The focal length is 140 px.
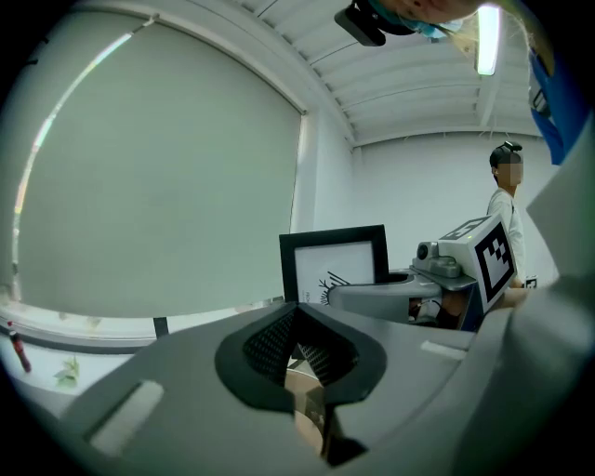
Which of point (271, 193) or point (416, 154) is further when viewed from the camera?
point (416, 154)

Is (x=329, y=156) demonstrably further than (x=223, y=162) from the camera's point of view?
Yes

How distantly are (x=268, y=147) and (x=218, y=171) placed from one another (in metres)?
0.502

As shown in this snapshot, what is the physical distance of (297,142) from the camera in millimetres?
1308

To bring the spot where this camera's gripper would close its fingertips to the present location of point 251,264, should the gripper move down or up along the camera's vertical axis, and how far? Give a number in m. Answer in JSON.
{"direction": "down", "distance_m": 0.158}

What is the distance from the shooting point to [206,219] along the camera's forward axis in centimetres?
71.4

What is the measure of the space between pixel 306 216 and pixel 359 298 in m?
1.125

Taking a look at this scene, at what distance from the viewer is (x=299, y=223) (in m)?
1.235

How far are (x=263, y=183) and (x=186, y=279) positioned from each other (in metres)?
0.820

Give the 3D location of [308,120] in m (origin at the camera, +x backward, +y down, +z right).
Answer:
(-1.324, -1.292, 0.120)

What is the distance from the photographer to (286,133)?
3.892ft

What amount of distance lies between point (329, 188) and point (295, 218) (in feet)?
1.633

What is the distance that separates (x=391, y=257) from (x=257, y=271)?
1.685 metres

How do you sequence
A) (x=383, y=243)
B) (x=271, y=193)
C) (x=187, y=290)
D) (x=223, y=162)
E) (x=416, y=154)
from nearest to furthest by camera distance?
(x=383, y=243) < (x=187, y=290) < (x=223, y=162) < (x=271, y=193) < (x=416, y=154)

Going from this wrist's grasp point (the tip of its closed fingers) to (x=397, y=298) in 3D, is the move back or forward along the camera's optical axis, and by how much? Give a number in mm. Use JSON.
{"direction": "back", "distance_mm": 19}

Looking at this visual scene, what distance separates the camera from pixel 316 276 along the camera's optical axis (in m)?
0.136

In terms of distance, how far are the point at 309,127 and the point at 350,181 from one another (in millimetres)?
976

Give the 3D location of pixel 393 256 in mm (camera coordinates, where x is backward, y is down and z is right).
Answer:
(-1639, 286, 1275)

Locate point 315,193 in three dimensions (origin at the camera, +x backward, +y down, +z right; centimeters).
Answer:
(-119.1, -35.7, 15.8)

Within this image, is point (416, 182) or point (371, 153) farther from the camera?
point (371, 153)

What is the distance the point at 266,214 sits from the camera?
104.9 cm

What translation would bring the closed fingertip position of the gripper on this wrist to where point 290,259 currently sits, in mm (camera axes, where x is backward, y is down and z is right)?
(-33, -27, -15)

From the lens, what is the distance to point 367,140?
5.884ft

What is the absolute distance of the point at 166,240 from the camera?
549 mm

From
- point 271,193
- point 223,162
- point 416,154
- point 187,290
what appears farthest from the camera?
point 416,154

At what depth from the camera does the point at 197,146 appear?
0.628m

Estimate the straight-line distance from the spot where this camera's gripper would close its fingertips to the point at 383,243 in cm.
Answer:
8.9
